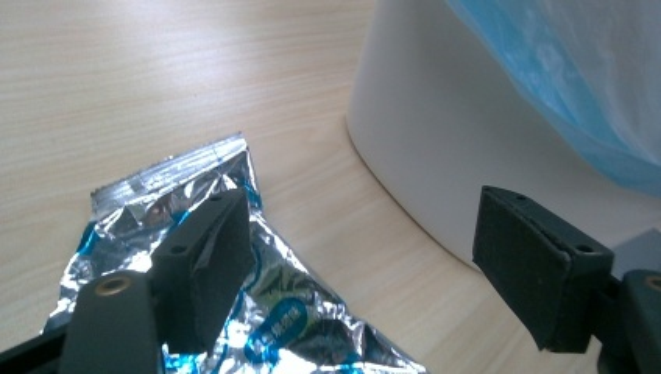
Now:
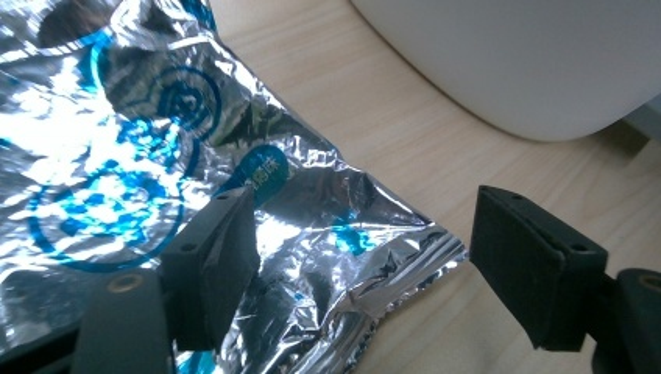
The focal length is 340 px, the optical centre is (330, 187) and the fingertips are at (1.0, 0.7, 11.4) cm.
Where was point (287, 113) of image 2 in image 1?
[308, 275]
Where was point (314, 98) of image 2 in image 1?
[328, 244]
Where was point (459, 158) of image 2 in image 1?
[444, 296]
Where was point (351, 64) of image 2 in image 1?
[357, 211]
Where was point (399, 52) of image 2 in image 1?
[396, 199]
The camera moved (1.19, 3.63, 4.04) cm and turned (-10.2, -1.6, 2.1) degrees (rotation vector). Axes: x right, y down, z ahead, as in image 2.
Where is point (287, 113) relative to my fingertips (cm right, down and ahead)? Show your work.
Same point in image 1: (308, 275)
Lens distortion: small
Without the rotation = (308, 275) rotated by (10.2, 1.6, -2.1) degrees = (320, 213)
Disparity in y = 213 - 113 = 100 px
Pixels from centre = 213 - 187 = 26 px
Depth = (focal length * move down - pixels from centre * move ahead) / disparity = (340 * 3.63 - 26 * 4.04) / 100 = (1234.2 - 105.04) / 100 = 1129.16 / 100 = 11.3 cm
Right of the camera = (x - centre x) * depth / focal length = (287 - 330) * 11.3 / 340 = -1.4 cm
Down from the camera = (y - centre y) * depth / focal length = (113 - 187) * 11.3 / 340 = -2.5 cm
Offset = (right, down, depth) - fingertips = (-1.4, -2.5, 11.3) - (1.0, 0.7, 11.4) = (-2.4, -3.2, -0.1) cm
If I closed now, would that point be between the fingertips? no
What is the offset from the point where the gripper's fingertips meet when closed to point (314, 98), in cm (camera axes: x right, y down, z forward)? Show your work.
Same point in image 1: (328, 244)
Lens distortion: small
Without the rotation = (328, 244) rotated by (10.2, 1.6, -2.1) degrees = (338, 183)
Disparity in y = 183 - 98 = 85 px
Pixels from centre = 183 - 187 = -4 px
Depth = (focal length * move down - pixels from centre * move ahead) / disparity = (340 * 3.63 - (-4) * 4.04) / 85 = (1234.2 - (-16.16)) / 85 = 1250.36 / 85 = 14.7 cm
Right of the camera = (x - centre x) * depth / focal length = (314 - 330) * 14.7 / 340 = -0.7 cm
Down from the camera = (y - centre y) * depth / focal length = (98 - 187) * 14.7 / 340 = -3.8 cm
Offset = (right, down, depth) - fingertips = (-0.7, -3.8, 14.7) - (1.0, 0.7, 11.4) = (-1.7, -4.5, 3.3) cm
If I closed now, would that point be between the fingertips? no
